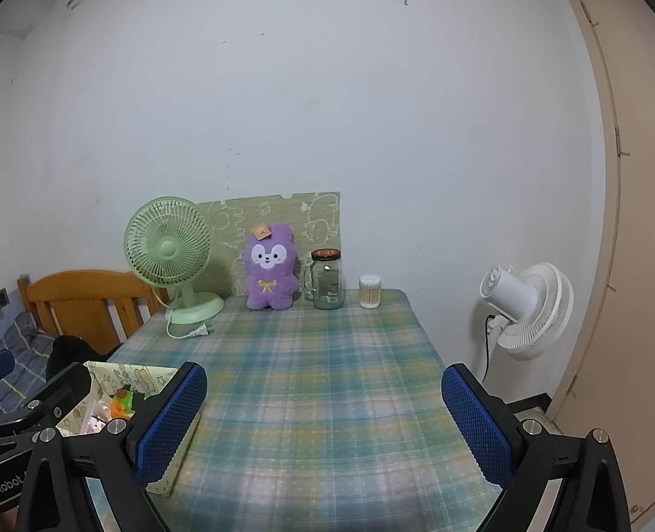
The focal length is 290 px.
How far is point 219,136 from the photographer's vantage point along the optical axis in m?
0.69

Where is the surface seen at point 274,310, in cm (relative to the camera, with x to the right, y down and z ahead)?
(-13.6, 11.3, 72.0)

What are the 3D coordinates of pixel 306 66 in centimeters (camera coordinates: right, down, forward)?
(-5.4, -54.1, 63.2)

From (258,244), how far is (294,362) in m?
0.34

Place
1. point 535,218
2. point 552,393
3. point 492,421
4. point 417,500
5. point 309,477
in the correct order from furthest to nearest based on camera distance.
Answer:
point 552,393
point 535,218
point 309,477
point 417,500
point 492,421

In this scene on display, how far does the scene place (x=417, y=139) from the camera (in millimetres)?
699

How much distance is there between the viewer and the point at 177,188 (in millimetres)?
722

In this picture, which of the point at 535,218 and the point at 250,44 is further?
the point at 535,218

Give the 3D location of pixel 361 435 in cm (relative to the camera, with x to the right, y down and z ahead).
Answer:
(4.7, 22.7, 33.4)

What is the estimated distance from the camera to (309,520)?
8.38 inches

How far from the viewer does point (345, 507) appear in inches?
8.99

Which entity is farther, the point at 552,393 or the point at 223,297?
the point at 552,393

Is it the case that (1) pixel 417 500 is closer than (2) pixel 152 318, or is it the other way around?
(1) pixel 417 500

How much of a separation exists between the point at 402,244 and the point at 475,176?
30.6 cm

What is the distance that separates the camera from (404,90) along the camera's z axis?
0.66 meters

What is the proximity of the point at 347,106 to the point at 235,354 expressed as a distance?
0.66m

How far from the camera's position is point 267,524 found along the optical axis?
0.20m

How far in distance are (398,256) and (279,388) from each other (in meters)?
0.51

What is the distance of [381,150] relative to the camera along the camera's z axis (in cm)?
70.9

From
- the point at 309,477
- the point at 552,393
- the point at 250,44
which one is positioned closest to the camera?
the point at 309,477

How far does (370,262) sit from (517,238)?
0.51 meters

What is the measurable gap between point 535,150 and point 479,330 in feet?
2.14

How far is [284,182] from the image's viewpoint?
2.406ft
